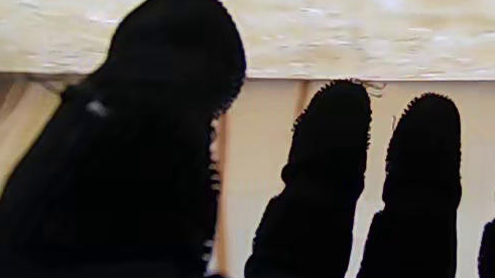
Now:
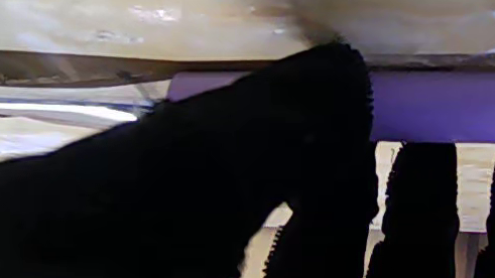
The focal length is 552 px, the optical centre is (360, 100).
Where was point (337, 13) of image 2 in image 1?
out of view
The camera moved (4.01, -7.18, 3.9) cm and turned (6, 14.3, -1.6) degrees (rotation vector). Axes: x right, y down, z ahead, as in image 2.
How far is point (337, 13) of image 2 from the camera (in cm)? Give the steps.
In image 1: out of view, so can't triangulate
Depth ≈ 9.5 cm
